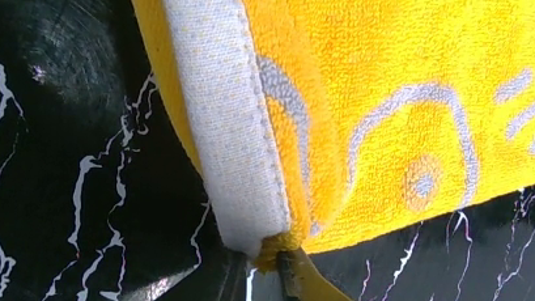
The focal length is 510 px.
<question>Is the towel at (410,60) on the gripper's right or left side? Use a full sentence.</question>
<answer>From the hand's current position, the towel at (410,60) is to the right.</answer>
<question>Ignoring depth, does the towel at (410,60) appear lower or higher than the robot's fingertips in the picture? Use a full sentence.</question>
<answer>The towel at (410,60) is higher in the picture.</answer>
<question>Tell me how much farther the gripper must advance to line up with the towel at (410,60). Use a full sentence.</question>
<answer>Counting only the direction the gripper points, the towel at (410,60) is ahead of the jaw tips by 56 millimeters.</answer>
